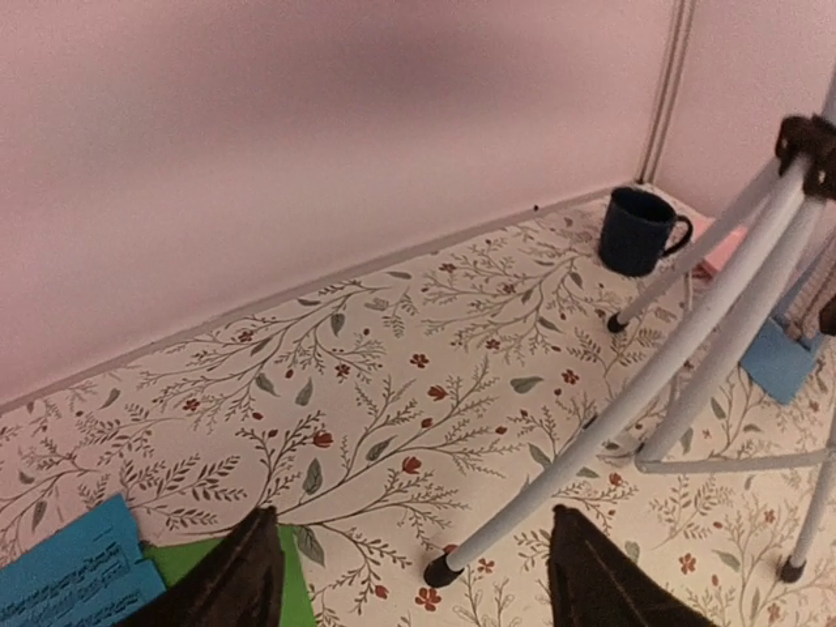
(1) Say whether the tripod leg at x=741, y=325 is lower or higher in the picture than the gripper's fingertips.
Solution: In the picture, the tripod leg at x=741, y=325 appears higher than the gripper's fingertips.
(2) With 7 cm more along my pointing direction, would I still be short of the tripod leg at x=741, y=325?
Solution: Yep.
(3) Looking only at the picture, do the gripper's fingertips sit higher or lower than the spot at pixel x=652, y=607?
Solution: The gripper's fingertips are higher in the picture.
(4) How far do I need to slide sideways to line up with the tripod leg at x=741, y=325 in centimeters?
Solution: Maybe 17.7 cm right.
